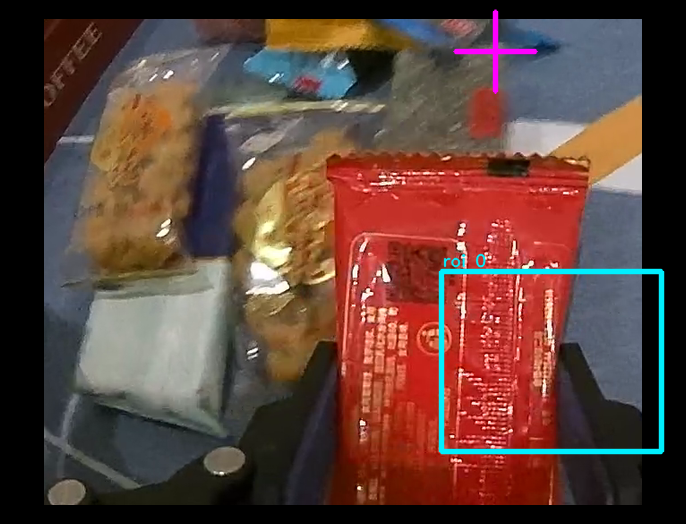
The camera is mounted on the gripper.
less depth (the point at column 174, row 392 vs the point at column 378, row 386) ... the point at column 378, row 386
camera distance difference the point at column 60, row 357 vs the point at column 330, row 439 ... 4 inches
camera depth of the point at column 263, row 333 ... 6 inches
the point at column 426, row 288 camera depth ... 5 inches
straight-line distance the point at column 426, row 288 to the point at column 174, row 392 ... 3 inches
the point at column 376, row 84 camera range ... 7 inches
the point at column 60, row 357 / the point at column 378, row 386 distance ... 6 inches
